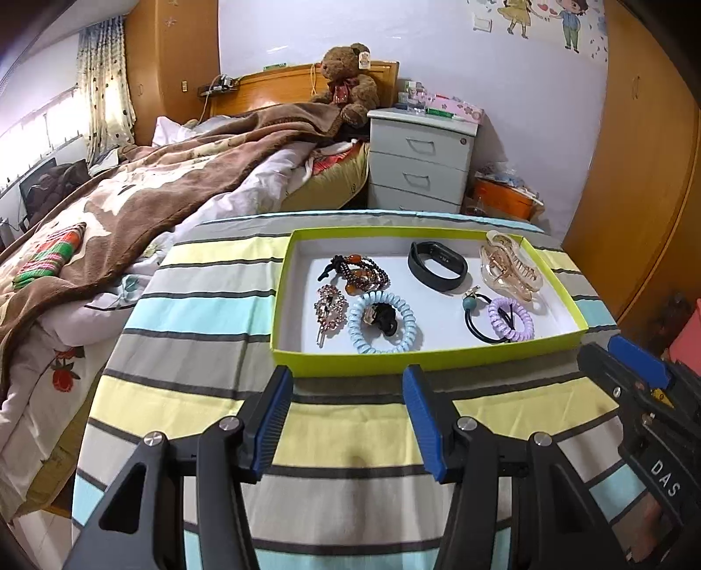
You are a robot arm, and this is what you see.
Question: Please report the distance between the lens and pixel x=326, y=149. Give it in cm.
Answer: 89

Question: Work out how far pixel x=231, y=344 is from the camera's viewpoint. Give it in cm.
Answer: 21

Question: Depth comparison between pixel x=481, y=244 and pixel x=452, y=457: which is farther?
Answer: pixel x=481, y=244

